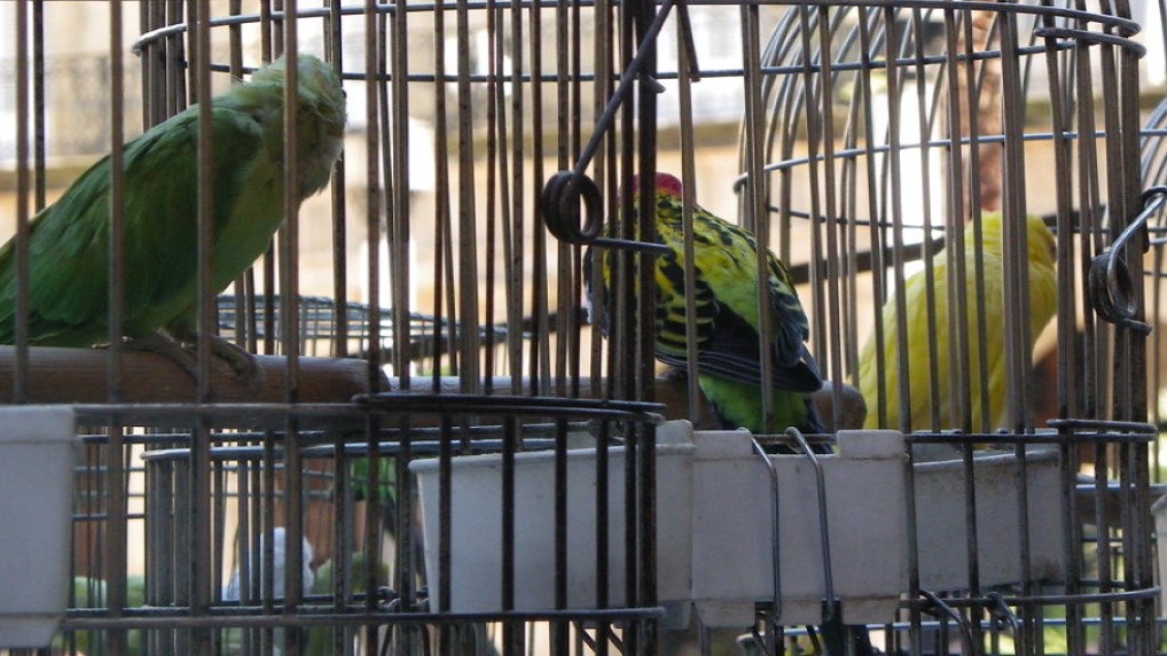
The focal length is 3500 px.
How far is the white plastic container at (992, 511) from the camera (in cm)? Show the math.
Edge pixels: (916, 519), (1063, 519)
Actual size ≈ 18.3 cm
Size in the image = 1063 - 916 = 147 px
Depth = focal length * actual size / size in the image = 3500 * 18.3 / 147 = 435.7 cm
